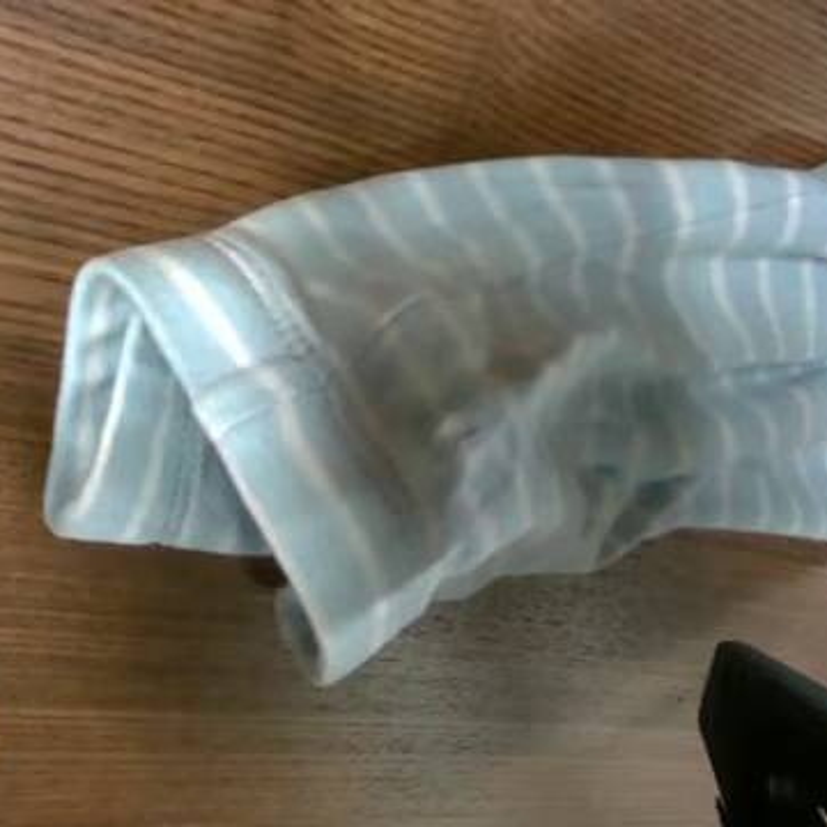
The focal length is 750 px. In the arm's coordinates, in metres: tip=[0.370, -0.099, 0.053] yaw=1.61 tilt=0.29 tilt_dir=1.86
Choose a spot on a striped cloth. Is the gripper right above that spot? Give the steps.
Striped cloth: at (488, 368)
Where the gripper would land: (276, 513)
Offset right in the image ≈ 0.046 m
Offset up in the image ≈ 0.019 m
Image right, in the arm's axes = (cos(yaw), sin(yaw)) = (cos(1.61), sin(1.61)) = (-0.039, 0.999)
Image up, in the arm's axes = (-sin(yaw), cos(yaw)) = (-0.999, -0.039)
Move = offset right × image right + offset up × image up = 0.046 × (-0.039, 0.999) + 0.019 × (-0.999, -0.039) = (-0.021, 0.045) m
Goal = tip + move = (0.370, -0.099) + (-0.021, 0.045) = (0.349, -0.054) m
Length of the move = √((-0.021)² + 0.045²) = 0.050 m
Lined up (within 0.02 m)? 0.050 ≥ 0.02, so no
